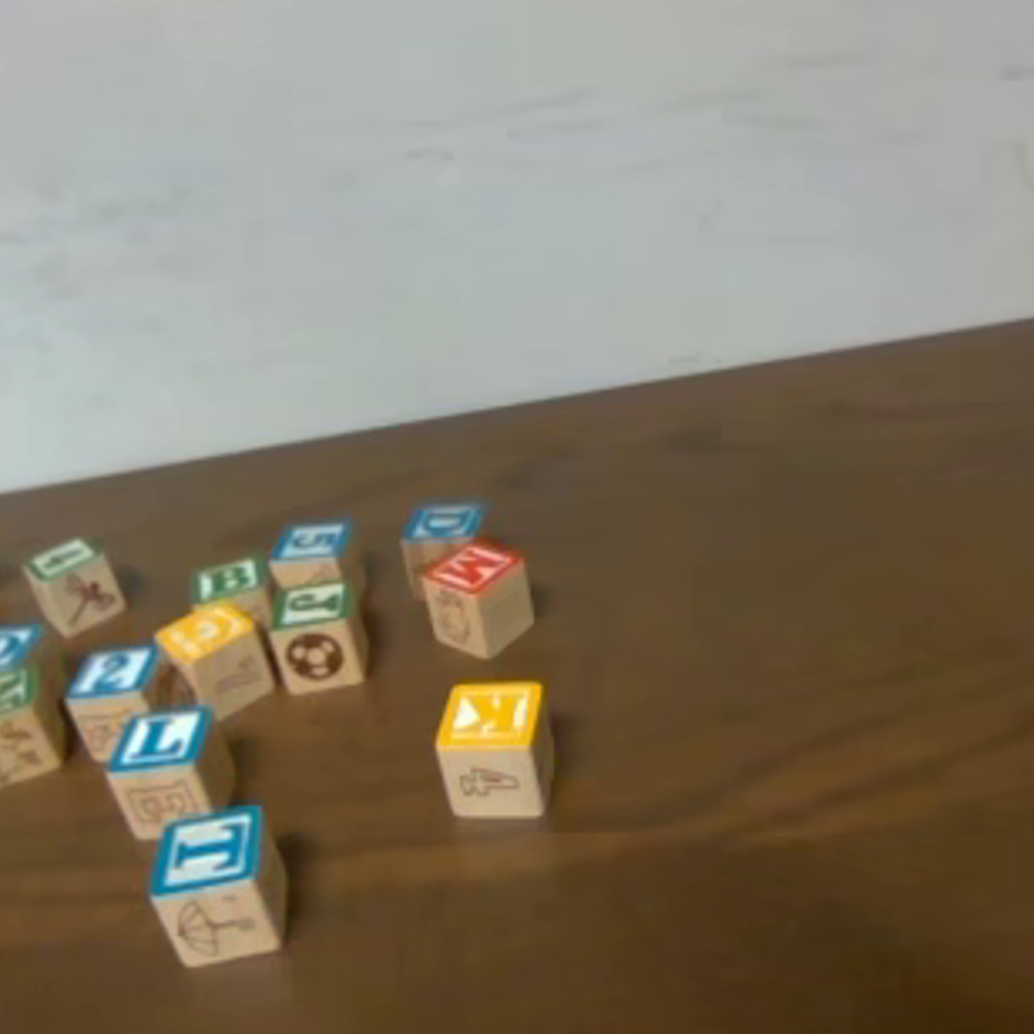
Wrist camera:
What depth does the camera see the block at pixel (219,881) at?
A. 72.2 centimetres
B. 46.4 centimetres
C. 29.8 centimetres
C. 29.8 centimetres
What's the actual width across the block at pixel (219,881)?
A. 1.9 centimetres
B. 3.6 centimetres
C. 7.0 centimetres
B. 3.6 centimetres
